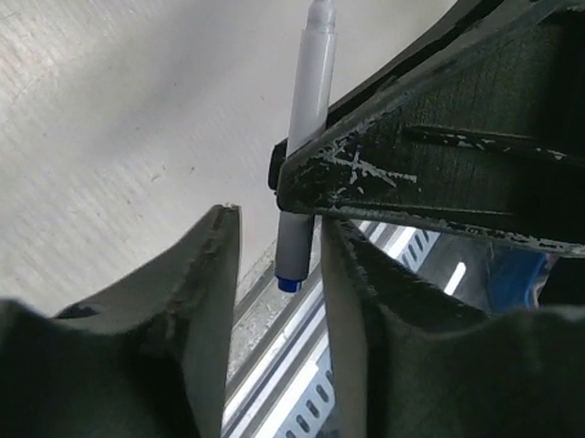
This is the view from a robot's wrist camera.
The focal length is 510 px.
Operator: Working up from the photo's lower edge, would the white pen @ (317, 53) be met sooner than the blue cap @ (287, 285)?
Robot: no
Operator: Rotate this image 180 degrees: would the blue cap @ (287, 285) then appear higher than the white pen @ (317, 53)?
Robot: yes
